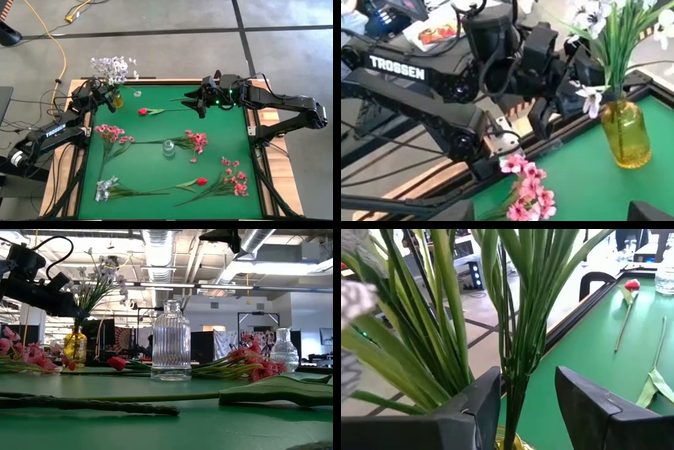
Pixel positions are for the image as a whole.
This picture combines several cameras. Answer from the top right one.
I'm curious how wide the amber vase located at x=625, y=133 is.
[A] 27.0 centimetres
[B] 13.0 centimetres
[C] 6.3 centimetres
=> C
